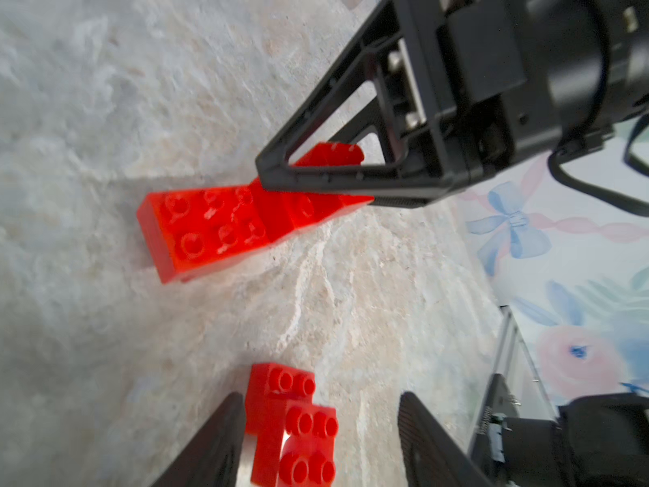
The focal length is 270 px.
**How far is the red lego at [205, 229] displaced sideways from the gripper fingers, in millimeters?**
Looks like 50 mm left.

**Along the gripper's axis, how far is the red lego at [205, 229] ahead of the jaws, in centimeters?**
Around 4.4 cm forward.

